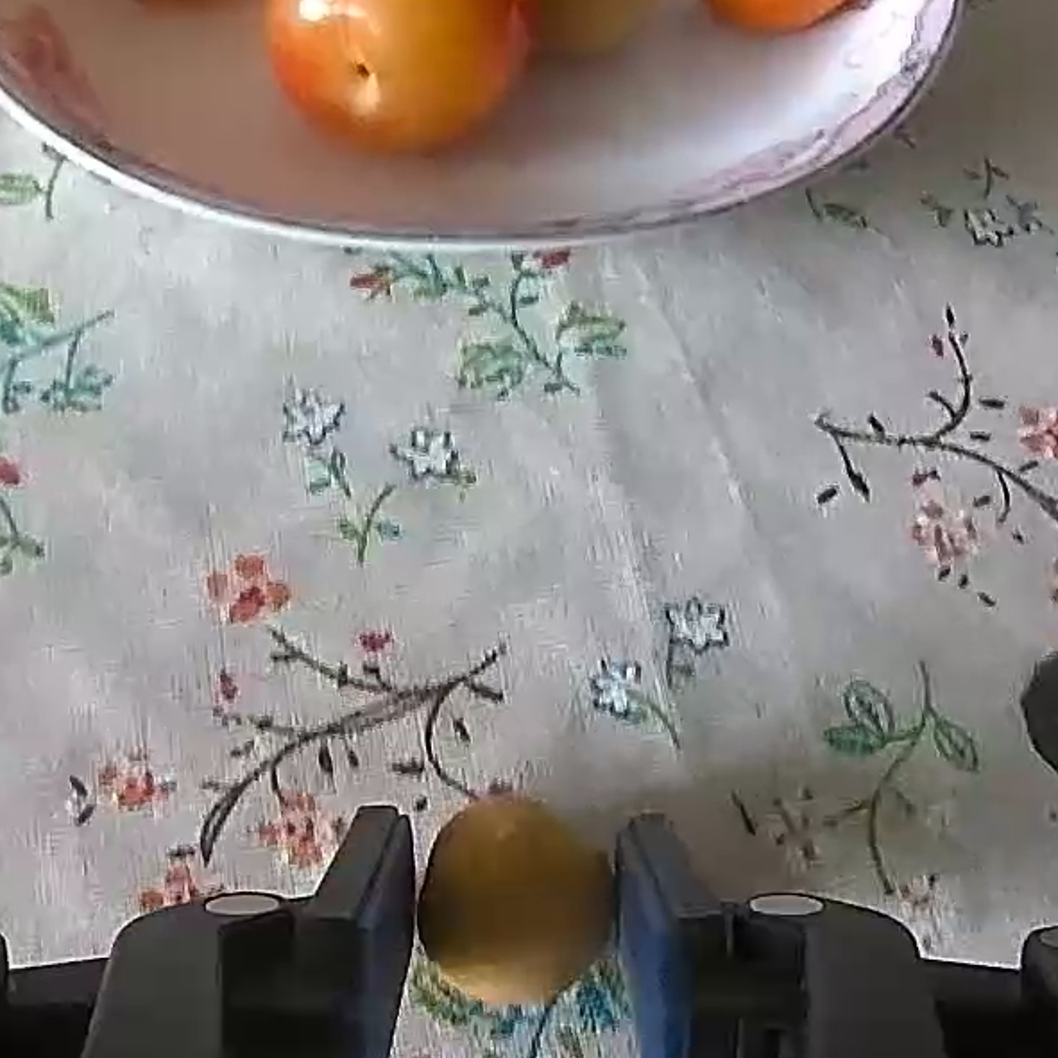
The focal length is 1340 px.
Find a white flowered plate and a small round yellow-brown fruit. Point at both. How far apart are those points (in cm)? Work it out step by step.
White flowered plate: pixel (700, 117), depth: about 22.4 cm
Small round yellow-brown fruit: pixel (511, 899), depth: about 14.4 cm
Gap in the image plane: about 11.8 cm
Depth gap = 22.4 - 14.4 = 8.0 cm
Distance = sqrt(gap in the image plane^2 + depth gap^2) = sqrt(11.8^2 + 8.0^2) = 14.3 cm
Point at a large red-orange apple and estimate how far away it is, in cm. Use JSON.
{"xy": [392, 2], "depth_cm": 19.0}
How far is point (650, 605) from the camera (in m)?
0.20
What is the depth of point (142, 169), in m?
0.18
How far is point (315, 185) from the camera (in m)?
0.21
